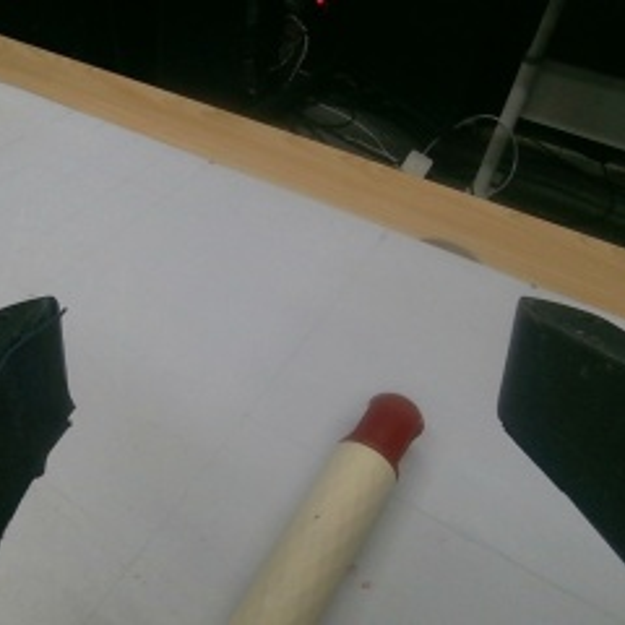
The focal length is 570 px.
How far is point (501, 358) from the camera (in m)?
0.25
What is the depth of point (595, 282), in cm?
31.8
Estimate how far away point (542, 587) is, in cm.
18.2
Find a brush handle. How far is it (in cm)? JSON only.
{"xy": [305, 566], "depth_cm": 16.5}
